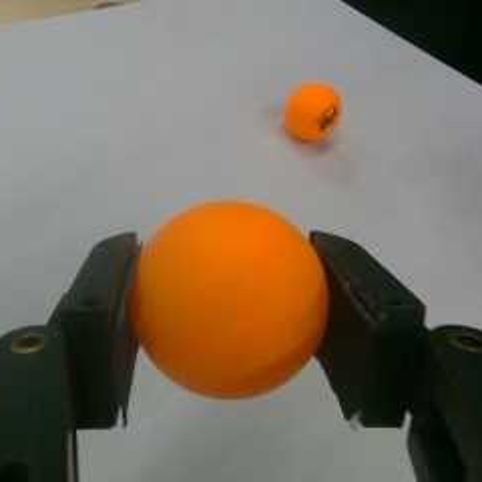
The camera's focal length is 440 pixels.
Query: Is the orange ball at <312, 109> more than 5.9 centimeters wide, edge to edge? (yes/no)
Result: No
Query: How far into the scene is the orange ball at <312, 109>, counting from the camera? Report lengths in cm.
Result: 30.0 centimeters
